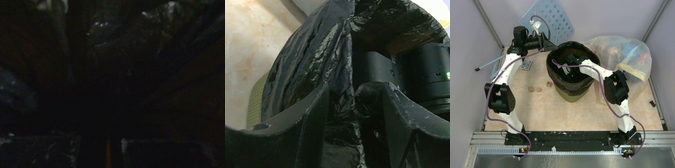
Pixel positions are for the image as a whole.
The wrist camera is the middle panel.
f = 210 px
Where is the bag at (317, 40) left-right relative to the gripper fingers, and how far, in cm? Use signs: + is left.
3.0

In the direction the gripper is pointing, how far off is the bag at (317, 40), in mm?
34

